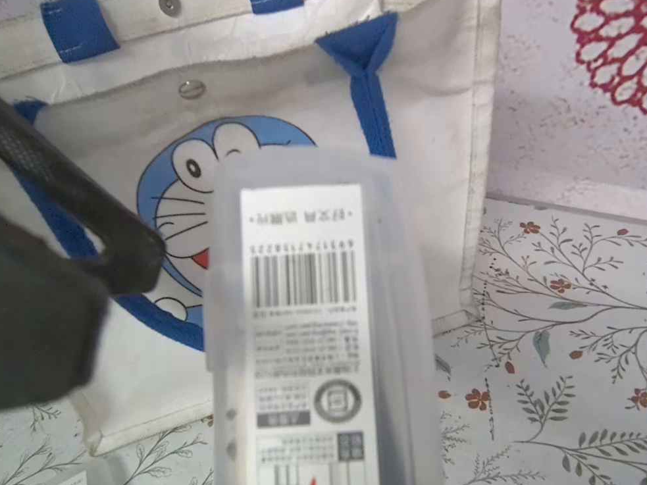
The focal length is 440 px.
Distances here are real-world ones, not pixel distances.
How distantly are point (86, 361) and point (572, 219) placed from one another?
1.526 feet

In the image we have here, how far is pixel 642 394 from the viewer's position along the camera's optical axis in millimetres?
291

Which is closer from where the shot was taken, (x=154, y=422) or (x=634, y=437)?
(x=634, y=437)

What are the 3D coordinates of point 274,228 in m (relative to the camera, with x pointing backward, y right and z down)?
(-0.086, -0.009, -0.002)

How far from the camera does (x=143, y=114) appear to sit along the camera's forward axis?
21.6cm

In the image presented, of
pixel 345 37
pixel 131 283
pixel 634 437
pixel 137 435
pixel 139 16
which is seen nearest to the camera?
pixel 131 283

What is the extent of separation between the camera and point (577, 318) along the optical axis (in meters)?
0.35

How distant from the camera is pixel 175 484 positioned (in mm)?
295

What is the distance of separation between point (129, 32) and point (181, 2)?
44mm

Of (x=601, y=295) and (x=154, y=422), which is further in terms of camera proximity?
(x=601, y=295)

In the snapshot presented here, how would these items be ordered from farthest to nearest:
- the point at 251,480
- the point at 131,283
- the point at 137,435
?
the point at 137,435
the point at 131,283
the point at 251,480

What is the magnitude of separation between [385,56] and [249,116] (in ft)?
0.24

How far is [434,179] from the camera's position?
29.4 centimetres

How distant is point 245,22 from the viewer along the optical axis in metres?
0.38

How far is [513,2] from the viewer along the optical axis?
1.380ft

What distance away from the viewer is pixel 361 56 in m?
0.21

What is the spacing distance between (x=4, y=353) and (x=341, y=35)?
7.03 inches

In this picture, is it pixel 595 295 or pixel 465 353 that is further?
pixel 595 295

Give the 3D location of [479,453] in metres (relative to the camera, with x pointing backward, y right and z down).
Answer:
(-0.278, 0.104, 0.131)

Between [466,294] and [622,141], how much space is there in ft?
0.75

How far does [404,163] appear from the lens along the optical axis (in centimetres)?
28.3

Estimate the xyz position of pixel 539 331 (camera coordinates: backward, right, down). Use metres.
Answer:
(-0.342, 0.172, 0.067)

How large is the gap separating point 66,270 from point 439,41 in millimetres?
219
